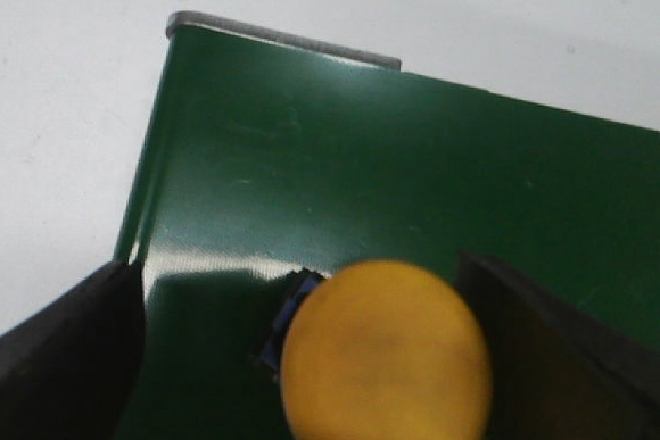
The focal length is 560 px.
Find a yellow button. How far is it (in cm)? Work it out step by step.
Position in the image: (385, 362)
Edge pixels: (282, 362), (488, 362)
Span in the image = 488 − 282 = 206 px
Physical span ≈ 3.8 cm
Distance = focal length × physical span ÷ span in the image = 560 × 3.8 ÷ 206 = 10.3 cm
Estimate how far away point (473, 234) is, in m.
0.183
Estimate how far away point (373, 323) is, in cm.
10.4
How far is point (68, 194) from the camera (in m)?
0.238
